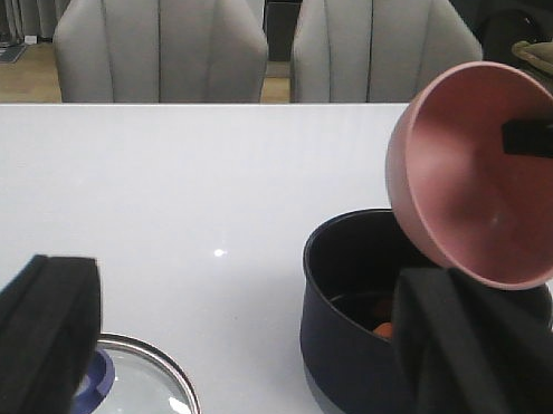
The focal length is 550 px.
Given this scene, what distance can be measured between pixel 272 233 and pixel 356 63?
87.1 centimetres

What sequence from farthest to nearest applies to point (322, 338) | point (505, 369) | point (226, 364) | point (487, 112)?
point (226, 364), point (322, 338), point (487, 112), point (505, 369)

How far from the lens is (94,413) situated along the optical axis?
0.373 metres

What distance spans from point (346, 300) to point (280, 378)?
0.348ft

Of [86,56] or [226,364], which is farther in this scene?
[86,56]

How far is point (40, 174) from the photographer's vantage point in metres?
0.642

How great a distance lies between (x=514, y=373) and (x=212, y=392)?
34.6 cm

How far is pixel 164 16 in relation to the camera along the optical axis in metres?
1.231

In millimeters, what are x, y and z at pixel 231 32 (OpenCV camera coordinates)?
(-100, -392, 1209)

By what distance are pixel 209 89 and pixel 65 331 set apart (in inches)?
48.72

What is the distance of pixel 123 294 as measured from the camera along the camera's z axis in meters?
0.476

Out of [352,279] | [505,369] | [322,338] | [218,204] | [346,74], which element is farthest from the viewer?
[346,74]

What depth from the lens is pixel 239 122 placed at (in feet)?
2.737

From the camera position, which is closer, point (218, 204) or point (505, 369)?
point (505, 369)

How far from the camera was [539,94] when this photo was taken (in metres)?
0.330

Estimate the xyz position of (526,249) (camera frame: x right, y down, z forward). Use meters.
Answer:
(0.147, 0.024, 0.336)

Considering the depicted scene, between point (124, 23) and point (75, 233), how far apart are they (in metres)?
0.785

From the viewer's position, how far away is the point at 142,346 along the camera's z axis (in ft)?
1.369

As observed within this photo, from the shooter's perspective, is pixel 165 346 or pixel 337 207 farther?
pixel 337 207

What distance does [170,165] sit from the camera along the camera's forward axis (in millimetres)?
691

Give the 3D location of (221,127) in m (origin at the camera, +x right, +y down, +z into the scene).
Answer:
(-0.082, -0.118, 0.808)

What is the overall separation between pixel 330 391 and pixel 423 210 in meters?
0.146

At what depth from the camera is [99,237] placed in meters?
0.546
